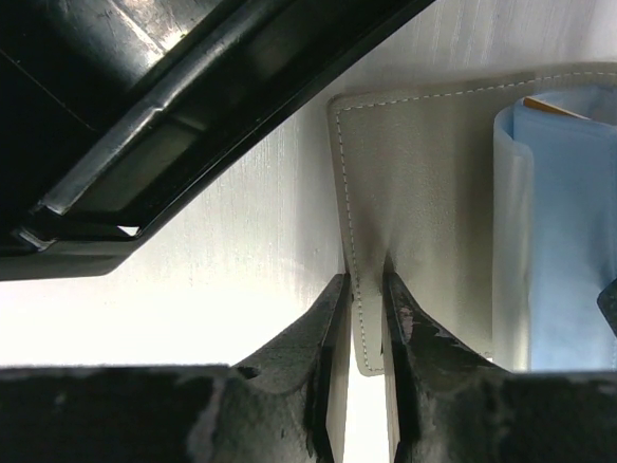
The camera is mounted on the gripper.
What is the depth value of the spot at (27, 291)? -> ~15.2 cm
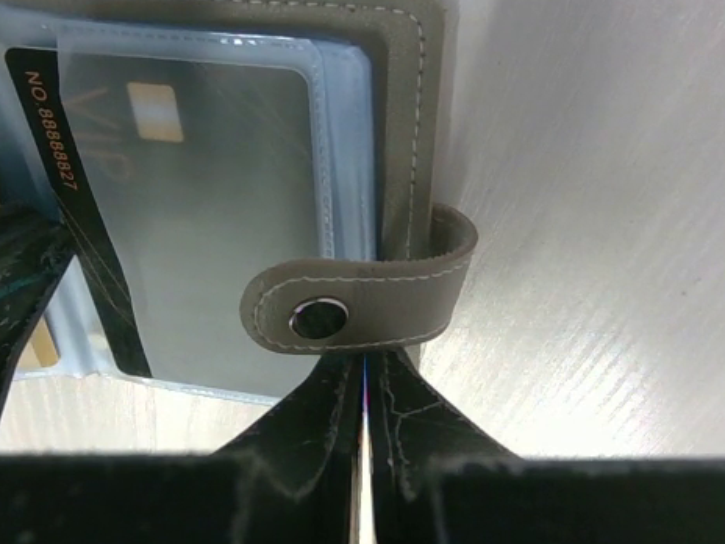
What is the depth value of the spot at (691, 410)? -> ~15.7 cm
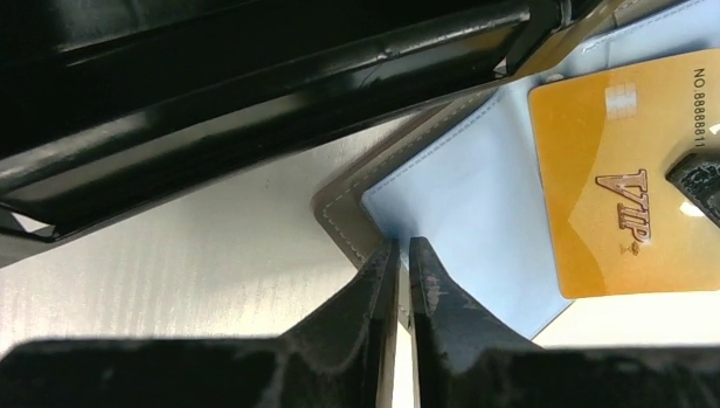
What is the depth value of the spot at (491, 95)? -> ~13.9 cm
